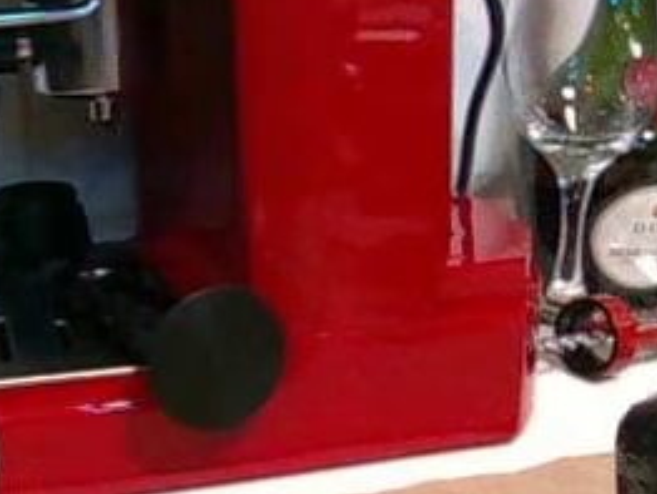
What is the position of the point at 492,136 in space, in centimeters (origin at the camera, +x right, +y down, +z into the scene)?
(8.1, -5.5, 53.4)

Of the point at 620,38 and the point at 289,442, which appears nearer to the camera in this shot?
the point at 289,442

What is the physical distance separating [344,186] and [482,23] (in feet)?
0.687

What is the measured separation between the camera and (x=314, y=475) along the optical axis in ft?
1.211

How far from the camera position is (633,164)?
51.7cm

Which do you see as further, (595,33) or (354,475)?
(595,33)

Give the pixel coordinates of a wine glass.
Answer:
[600, 84]

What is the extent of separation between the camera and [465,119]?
21.25 inches

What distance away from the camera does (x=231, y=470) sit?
35.9 centimetres

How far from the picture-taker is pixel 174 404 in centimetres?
32.9

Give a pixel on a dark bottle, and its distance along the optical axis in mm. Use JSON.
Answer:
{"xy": [645, 211], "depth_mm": 523}

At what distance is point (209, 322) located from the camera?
331 mm

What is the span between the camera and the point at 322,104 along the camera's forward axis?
0.346 metres

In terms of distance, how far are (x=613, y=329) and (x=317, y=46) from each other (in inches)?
7.60

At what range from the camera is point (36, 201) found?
45.4 centimetres

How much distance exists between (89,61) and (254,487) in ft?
0.555

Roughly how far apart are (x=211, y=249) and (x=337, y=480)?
99 millimetres

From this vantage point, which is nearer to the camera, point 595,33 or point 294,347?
point 294,347

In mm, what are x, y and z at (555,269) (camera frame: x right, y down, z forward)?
(111, 12, 524)
